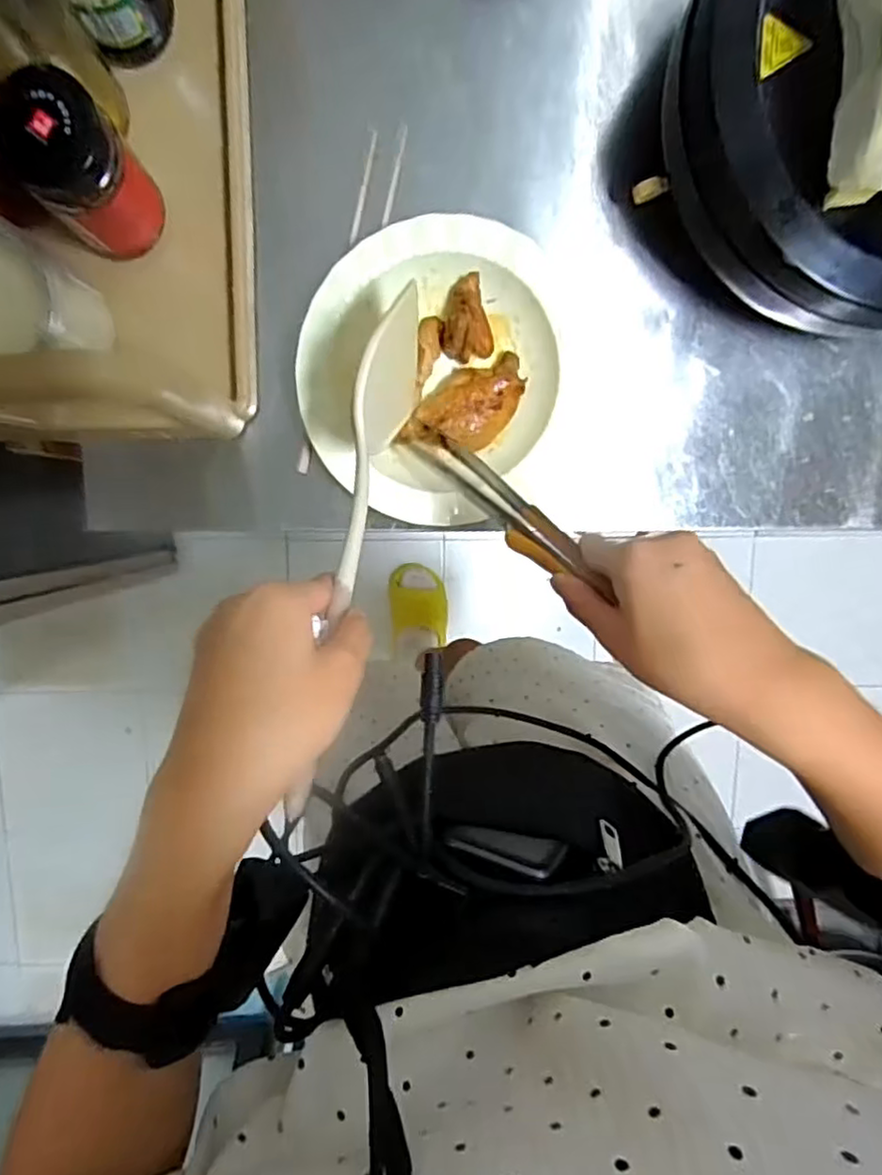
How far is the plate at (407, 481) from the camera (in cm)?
46.7
